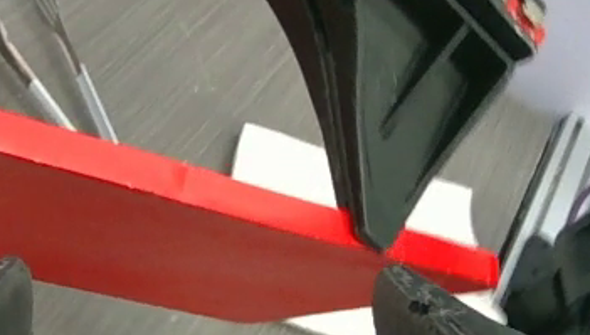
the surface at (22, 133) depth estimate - 18.8 centimeters
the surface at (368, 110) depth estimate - 23.8 centimeters
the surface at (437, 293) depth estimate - 12.4 centimeters
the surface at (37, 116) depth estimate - 60.0 centimeters
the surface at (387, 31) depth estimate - 24.8 centimeters
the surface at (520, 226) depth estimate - 77.6 centimeters
